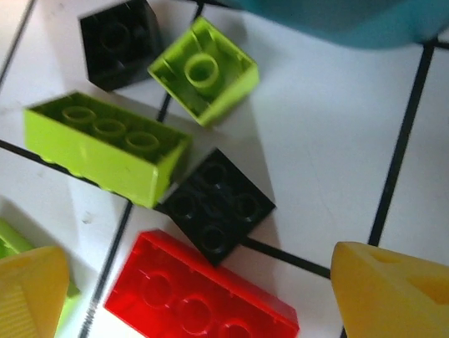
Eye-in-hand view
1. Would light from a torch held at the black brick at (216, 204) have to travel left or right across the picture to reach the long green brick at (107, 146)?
left
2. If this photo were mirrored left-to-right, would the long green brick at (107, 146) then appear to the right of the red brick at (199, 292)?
yes
